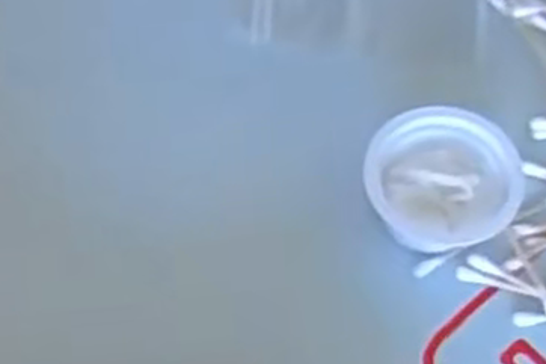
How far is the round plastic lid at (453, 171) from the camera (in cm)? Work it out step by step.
Endpoints: (362, 180), (524, 180)
Real size ~ 5.9 cm
Apparent size = 524 - 362 = 162 px
Focal length ~ 1050 px
Depth = focal length * real size / apparent size = 1050 * 5.9 / 162 = 38.2 cm
